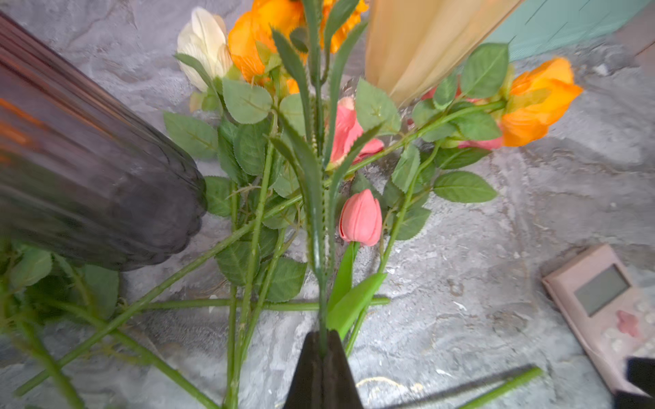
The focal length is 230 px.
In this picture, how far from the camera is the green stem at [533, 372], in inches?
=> 8 inches
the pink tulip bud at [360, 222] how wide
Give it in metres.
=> 0.03 metres
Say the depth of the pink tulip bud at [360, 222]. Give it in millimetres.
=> 182 millimetres
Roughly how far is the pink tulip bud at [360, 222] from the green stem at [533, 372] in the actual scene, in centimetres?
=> 19 centimetres
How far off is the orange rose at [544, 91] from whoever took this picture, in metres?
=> 0.20 metres
